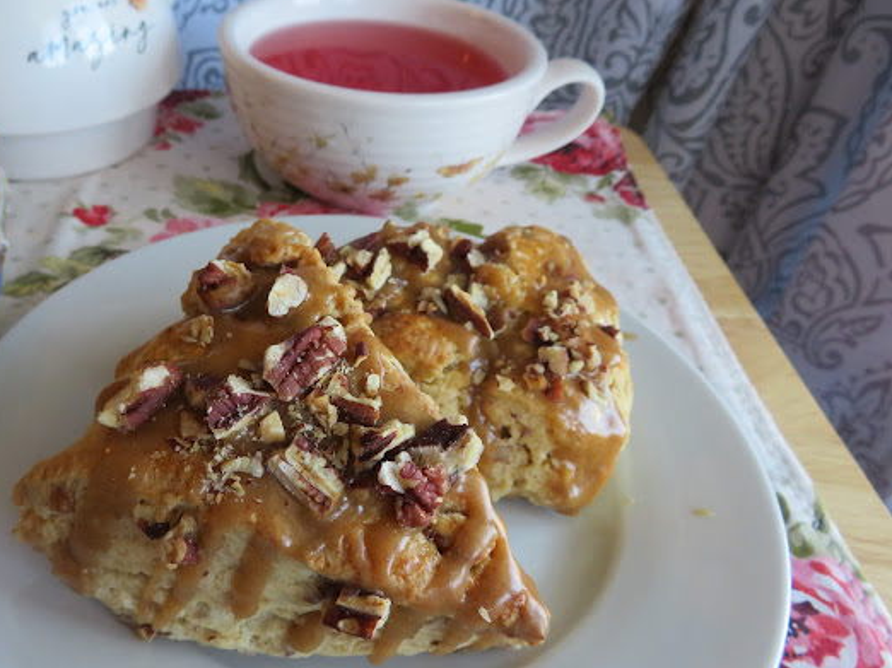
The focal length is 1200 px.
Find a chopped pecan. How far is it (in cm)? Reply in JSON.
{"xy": [140, 397], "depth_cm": 25.5}
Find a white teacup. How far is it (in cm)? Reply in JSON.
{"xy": [397, 123], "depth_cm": 35.8}
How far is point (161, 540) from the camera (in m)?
0.25
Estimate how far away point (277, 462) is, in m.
0.25
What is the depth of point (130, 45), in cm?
37.5
